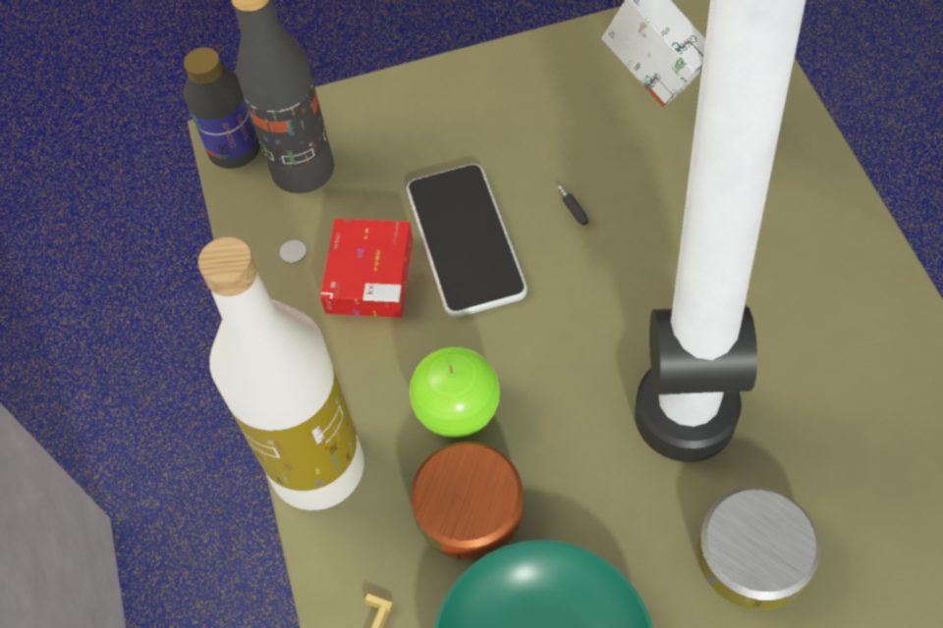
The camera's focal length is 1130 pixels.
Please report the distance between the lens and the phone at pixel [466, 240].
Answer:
around 99.5 centimetres
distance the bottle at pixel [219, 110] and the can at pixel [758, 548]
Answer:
around 58.0 centimetres
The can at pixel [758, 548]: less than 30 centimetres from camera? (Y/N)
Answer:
N
